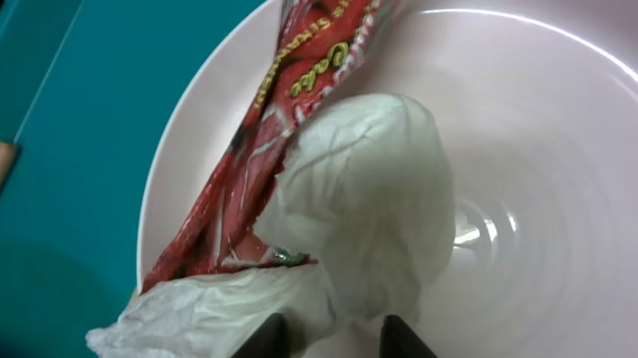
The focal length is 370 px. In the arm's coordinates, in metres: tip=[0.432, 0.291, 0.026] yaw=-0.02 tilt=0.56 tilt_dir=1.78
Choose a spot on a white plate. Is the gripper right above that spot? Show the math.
White plate: pixel (558, 320)
Spot straight below the gripper: (331, 334)
Error right in the picture ≈ 0.064 m
Error up in the picture ≈ 0.001 m
Picture right, in the arm's axes = (cos(yaw), sin(yaw)) = (cos(-0.02), sin(-0.02)) = (1.000, -0.020)
Picture up, in the arm's axes = (-sin(yaw), cos(yaw)) = (0.020, 1.000)
Move = error right · picture right + error up · picture up = 0.064 · (1.000, -0.020) + 0.001 · (0.020, 1.000) = (0.064, 0.000) m
New position = tip + move = (0.432, 0.291) + (0.064, 0.000) = (0.496, 0.291) m
Distance to move = √(0.064² + 0.000²) = 0.064 m
Lined up (within 0.02 m)? 0.064 ≥ 0.02, so no
